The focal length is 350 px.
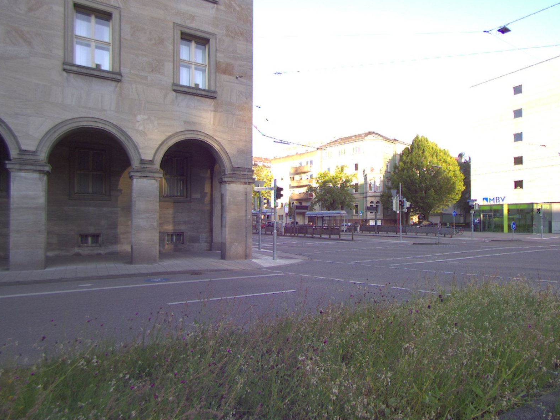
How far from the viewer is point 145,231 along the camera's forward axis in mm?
13259

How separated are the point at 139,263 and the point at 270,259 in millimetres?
5146

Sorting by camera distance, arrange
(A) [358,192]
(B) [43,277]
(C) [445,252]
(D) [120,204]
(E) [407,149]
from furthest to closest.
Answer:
(A) [358,192]
(E) [407,149]
(C) [445,252]
(D) [120,204]
(B) [43,277]

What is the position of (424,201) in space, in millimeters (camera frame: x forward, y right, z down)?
(56371, 23424, -1348)

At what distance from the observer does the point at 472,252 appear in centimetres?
1712

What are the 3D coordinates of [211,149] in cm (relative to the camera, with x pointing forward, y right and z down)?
(1499, -292, -246)

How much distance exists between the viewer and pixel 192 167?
17.7 m

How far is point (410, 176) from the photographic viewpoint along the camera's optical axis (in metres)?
53.9

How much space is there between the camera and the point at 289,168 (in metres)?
76.1

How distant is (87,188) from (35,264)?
485 cm

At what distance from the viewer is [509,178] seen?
168 ft

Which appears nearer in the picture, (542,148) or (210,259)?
(210,259)

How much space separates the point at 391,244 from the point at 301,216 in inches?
2107

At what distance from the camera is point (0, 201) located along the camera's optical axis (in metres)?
14.0

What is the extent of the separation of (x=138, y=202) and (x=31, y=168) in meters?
3.38

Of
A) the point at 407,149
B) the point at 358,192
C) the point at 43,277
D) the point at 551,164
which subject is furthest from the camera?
the point at 358,192

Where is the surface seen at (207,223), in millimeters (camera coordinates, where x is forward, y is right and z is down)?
(17999, -3700, 684)

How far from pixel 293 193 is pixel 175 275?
6464cm

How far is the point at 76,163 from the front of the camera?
15478 millimetres

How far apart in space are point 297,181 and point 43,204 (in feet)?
208

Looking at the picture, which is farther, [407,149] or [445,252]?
[407,149]

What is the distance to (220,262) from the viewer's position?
13.7 m

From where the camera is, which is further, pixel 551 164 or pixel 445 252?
pixel 551 164
